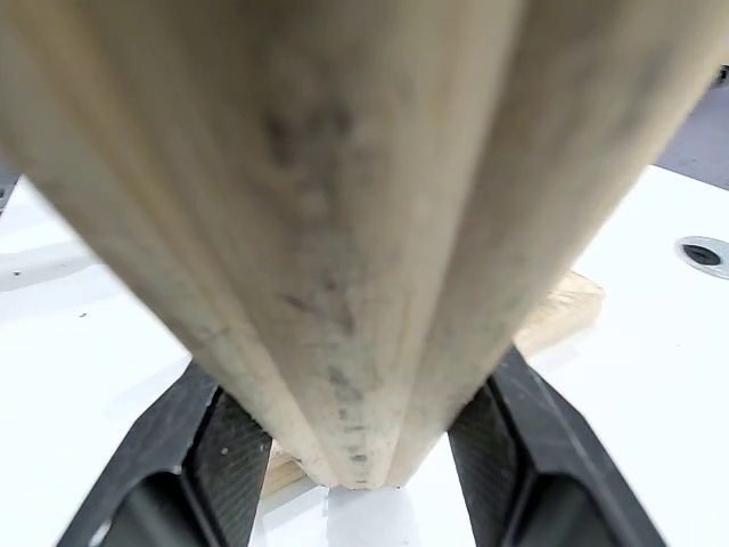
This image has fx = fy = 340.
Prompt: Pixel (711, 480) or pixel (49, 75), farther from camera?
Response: pixel (711, 480)

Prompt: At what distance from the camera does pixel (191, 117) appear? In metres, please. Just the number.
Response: 0.029

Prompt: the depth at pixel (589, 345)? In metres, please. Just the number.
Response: 0.216

